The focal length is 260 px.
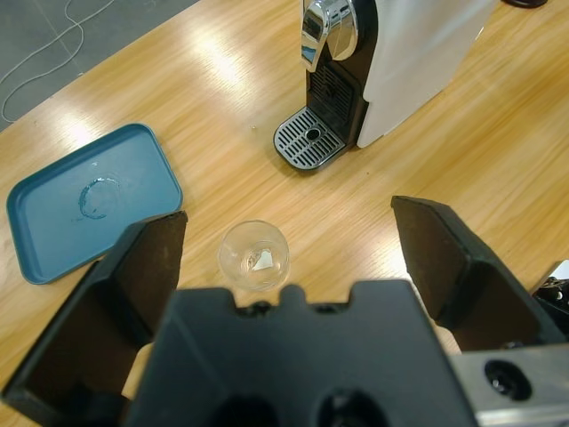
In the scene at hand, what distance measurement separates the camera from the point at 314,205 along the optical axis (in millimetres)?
361

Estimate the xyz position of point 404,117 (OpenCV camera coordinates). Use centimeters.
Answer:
(16.2, -16.1, 37.6)

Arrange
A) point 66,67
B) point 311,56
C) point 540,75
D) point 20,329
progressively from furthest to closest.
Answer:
1. point 66,67
2. point 540,75
3. point 20,329
4. point 311,56

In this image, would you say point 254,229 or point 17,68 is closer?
point 254,229

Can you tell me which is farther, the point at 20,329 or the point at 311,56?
the point at 20,329

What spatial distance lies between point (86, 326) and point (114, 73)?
530 millimetres

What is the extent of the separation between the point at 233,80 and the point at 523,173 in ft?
1.458

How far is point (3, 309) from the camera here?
0.345 m

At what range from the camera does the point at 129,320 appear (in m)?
0.080

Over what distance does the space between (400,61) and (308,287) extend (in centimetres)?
25.8

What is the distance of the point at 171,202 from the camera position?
372mm

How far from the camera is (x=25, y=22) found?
5.216 ft

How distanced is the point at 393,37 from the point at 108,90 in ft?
1.469

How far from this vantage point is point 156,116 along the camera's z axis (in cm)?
41.2

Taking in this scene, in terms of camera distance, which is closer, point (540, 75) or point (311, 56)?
point (311, 56)

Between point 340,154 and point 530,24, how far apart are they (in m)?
0.420

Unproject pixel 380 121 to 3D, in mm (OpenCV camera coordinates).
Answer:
(115, -138, 333)

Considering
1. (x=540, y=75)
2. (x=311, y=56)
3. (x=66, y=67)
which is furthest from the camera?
(x=66, y=67)

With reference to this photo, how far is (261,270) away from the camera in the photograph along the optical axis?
34.1cm

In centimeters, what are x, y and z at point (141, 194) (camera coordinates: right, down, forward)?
(-21.2, -5.2, 37.7)

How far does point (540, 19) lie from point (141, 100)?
688mm

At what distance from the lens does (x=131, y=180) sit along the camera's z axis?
38.4 cm

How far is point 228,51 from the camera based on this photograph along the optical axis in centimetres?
43.8
